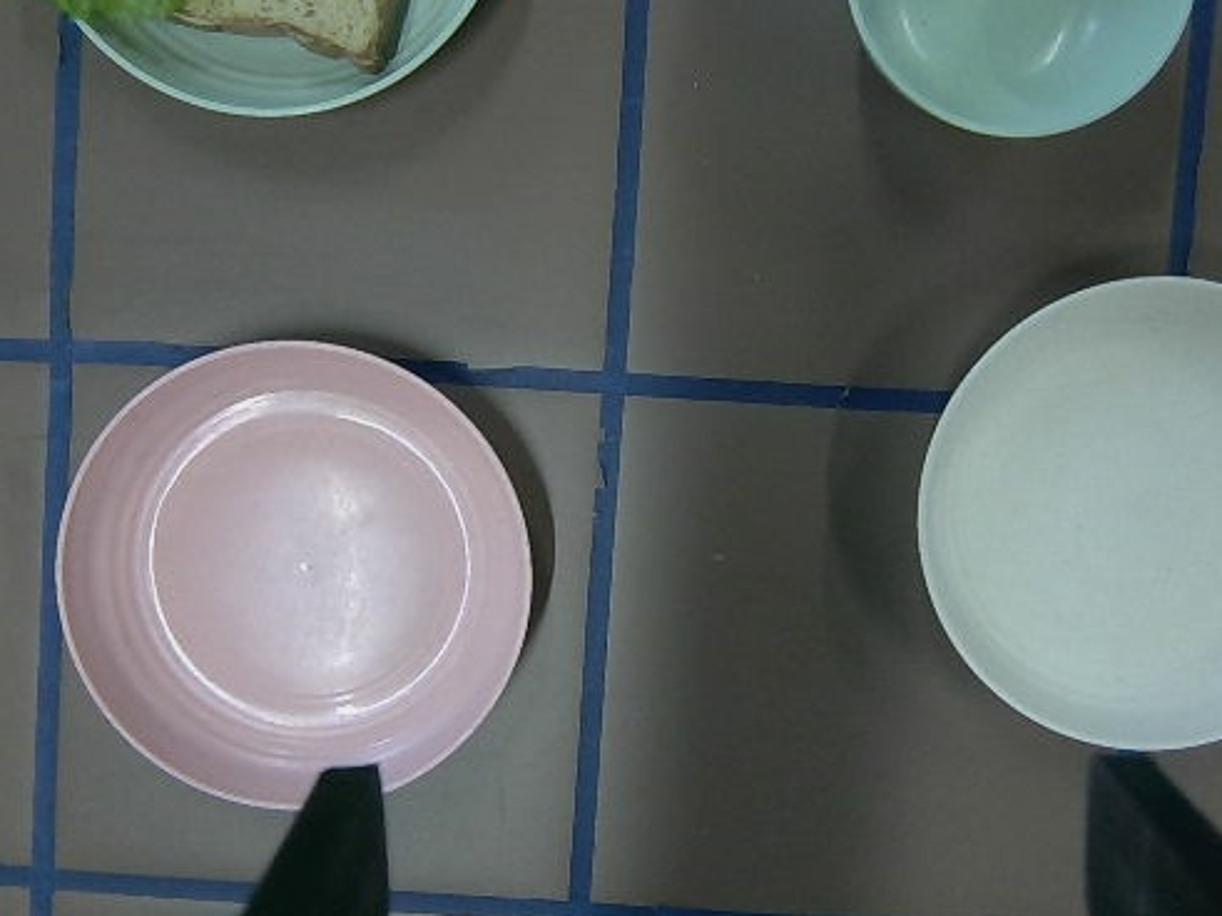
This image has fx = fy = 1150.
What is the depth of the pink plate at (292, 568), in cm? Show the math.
Real size ≈ 20.0 cm
Opposite edges: (58, 574), (531, 574)
Apparent size = 531 - 58 = 473 px
Depth = focal length * real size / apparent size = 1150 * 20.0 / 473 = 48.6 cm
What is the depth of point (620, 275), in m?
0.502
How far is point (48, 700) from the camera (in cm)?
51.5
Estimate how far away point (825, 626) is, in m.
0.512
